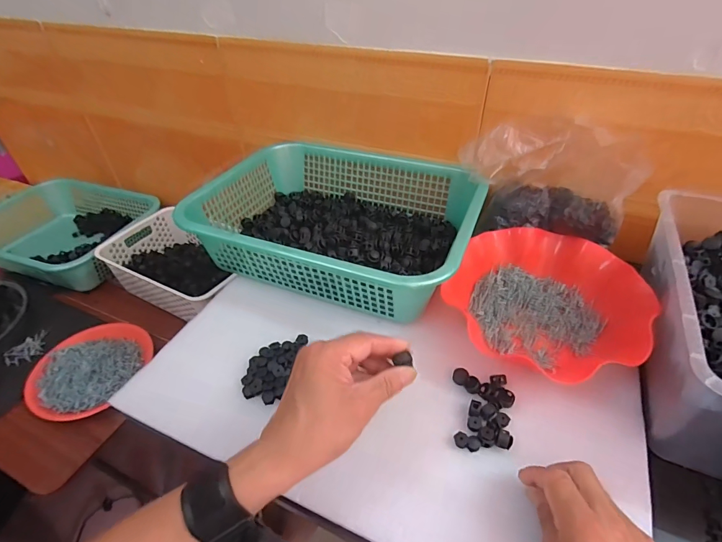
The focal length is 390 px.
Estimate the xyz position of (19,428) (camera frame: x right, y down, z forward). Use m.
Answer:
(-0.538, 0.248, 0.617)

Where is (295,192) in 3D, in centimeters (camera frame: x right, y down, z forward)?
(-12.0, -14.2, 71.7)

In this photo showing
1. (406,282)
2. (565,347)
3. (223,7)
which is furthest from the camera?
(223,7)

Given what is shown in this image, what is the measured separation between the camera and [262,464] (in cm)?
27.5

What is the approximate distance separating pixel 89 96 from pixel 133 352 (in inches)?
27.82

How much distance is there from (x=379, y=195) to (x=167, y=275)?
45.5 cm

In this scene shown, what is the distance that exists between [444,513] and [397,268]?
26.6 centimetres

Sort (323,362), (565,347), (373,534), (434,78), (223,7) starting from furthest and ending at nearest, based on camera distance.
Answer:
1. (223,7)
2. (434,78)
3. (565,347)
4. (373,534)
5. (323,362)

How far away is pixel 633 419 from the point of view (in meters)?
0.389

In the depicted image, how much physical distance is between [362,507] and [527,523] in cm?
13.9

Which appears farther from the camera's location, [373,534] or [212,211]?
[212,211]

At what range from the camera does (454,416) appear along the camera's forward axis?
1.300 feet

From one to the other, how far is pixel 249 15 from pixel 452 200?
60.6 centimetres

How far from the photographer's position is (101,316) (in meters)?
0.810

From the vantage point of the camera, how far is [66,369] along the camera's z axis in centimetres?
67.9

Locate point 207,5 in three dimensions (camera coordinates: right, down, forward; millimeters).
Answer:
(-304, -523, 774)

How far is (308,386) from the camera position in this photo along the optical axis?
0.290 m

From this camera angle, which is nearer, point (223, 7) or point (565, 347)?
point (565, 347)

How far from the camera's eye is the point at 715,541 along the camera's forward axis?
32.5 centimetres

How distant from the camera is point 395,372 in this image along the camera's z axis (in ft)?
1.064

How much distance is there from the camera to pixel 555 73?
1.603 feet

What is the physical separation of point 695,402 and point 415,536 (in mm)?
254

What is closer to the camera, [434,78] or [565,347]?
[565,347]
